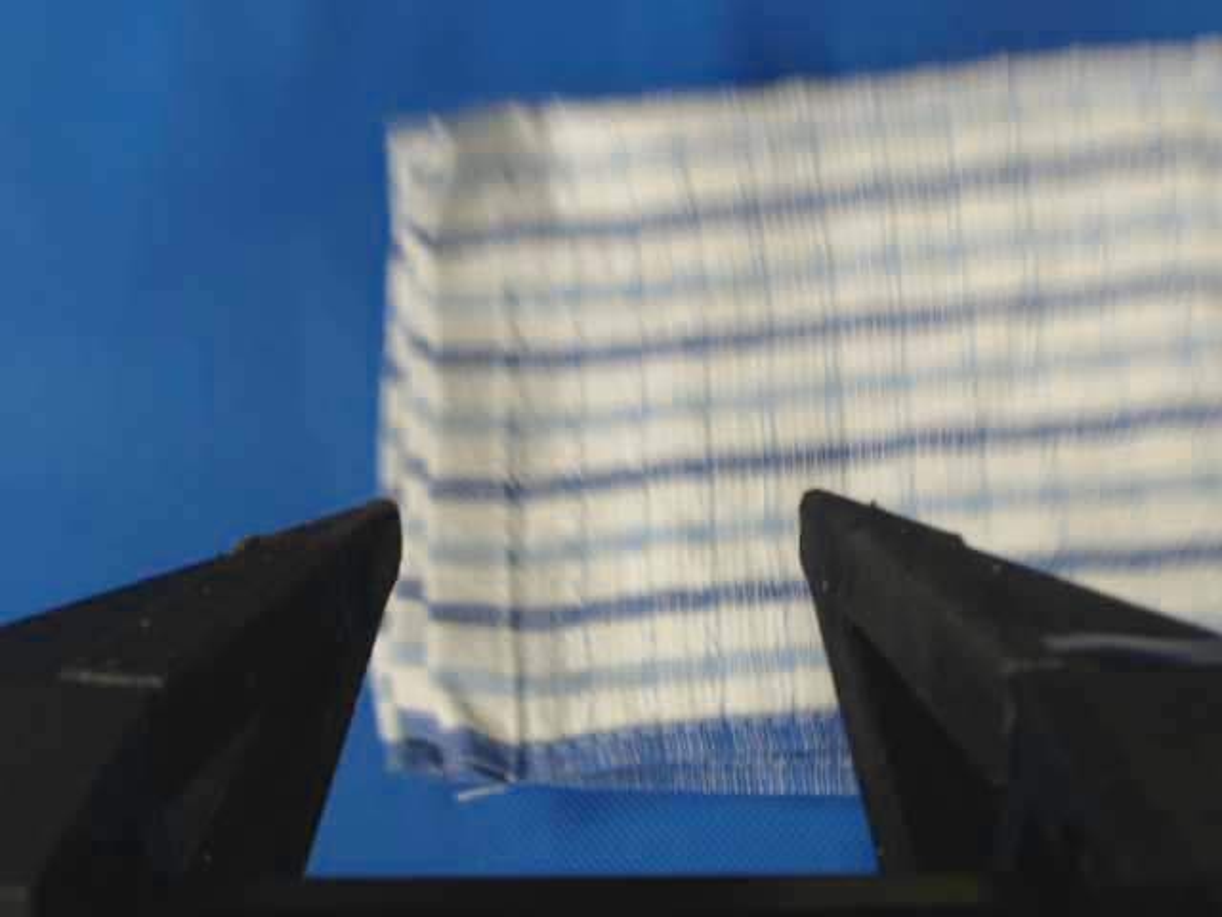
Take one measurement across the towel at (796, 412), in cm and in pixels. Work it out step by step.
True size ≈ 14.6 cm
Opposite edges: (796, 81), (796, 791)
Apparent size = 791 − 81 = 710 px
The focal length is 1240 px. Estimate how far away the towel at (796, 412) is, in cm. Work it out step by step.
Depth = focal length × true size / apparent size = 1240 × 14.6 / 710 = 25.5 cm
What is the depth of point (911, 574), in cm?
11.2
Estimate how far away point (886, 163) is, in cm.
25.3
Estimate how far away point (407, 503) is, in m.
0.251
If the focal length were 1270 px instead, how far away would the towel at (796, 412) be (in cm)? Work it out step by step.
Depth = focal length × true size / apparent size = 1270 × 14.6 / 710 = 26.1 cm
